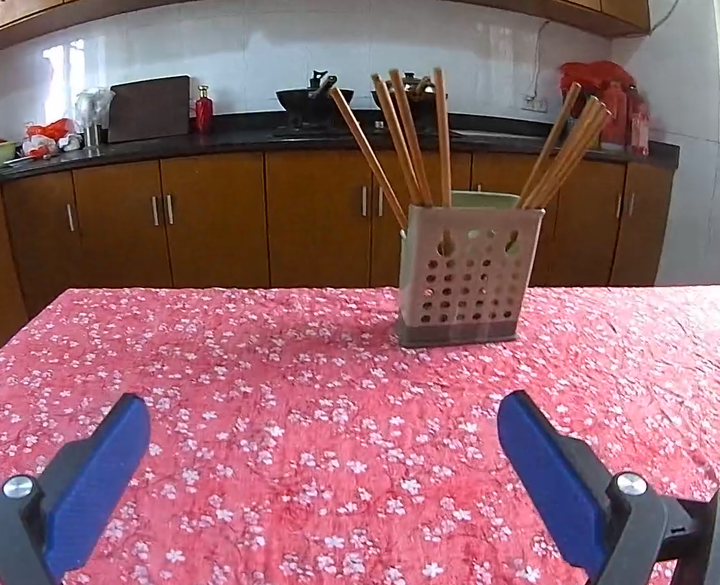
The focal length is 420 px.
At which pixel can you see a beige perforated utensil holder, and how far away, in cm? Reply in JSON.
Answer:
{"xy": [470, 276], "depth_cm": 40.1}

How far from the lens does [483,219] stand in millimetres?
373

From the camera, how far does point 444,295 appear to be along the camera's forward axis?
16.00 inches

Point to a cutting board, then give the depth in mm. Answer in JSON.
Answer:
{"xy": [149, 108], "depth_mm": 1683}

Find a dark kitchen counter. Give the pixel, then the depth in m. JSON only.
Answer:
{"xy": [259, 142], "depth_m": 1.372}

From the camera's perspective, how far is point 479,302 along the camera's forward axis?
41.8cm

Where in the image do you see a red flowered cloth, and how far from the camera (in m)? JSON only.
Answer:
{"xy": [300, 451], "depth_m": 0.286}

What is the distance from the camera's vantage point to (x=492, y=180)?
5.066 feet

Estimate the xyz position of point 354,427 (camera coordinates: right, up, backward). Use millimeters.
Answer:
(-3, -104, -314)

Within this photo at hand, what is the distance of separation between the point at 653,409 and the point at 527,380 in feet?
0.44

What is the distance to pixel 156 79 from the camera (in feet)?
5.41

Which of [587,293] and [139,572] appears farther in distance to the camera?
[587,293]

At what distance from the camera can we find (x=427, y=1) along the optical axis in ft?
5.67

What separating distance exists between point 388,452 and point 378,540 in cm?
7.8

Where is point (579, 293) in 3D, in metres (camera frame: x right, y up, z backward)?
(0.324, -0.004, -0.563)

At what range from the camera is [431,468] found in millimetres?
274

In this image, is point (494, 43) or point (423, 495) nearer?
point (423, 495)

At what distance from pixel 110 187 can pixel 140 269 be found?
0.35m

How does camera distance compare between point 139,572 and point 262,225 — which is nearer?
point 139,572

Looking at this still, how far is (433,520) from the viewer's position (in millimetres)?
232

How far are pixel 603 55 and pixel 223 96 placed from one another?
2.16 meters
